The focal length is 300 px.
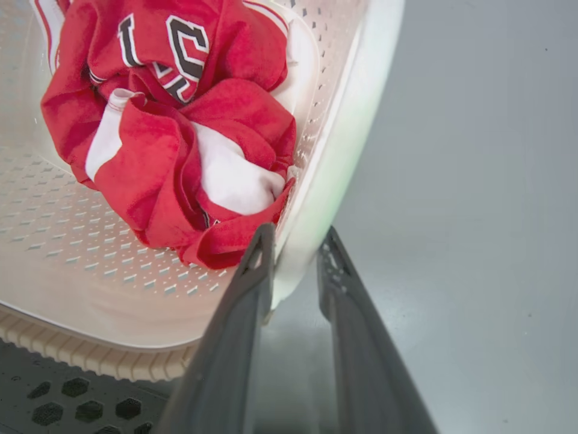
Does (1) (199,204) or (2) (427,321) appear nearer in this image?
(1) (199,204)

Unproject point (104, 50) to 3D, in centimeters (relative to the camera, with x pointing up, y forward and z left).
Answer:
(11.3, 19.5, 12.5)

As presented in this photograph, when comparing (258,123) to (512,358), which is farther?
(512,358)

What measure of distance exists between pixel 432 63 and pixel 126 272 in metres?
0.330

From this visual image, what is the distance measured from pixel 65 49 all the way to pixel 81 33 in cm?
1.6

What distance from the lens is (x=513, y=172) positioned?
0.299m

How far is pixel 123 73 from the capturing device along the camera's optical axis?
197 mm

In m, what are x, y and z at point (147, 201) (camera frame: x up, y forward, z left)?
(0.010, 0.191, 0.092)

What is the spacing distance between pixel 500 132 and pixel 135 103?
1.090 feet

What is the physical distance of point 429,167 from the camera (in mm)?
307

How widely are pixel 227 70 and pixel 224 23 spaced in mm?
31

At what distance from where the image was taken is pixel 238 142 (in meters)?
0.196

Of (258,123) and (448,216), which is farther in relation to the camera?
(448,216)

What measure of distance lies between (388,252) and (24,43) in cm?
39.3

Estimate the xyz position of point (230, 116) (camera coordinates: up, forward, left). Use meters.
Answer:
(0.070, 0.204, 0.040)

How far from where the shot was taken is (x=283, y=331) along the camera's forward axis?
0.316 metres

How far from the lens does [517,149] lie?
11.66 inches

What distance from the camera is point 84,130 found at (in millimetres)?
219

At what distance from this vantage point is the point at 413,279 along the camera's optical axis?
0.318 meters

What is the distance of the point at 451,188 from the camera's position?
1.006 feet

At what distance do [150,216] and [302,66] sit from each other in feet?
0.559
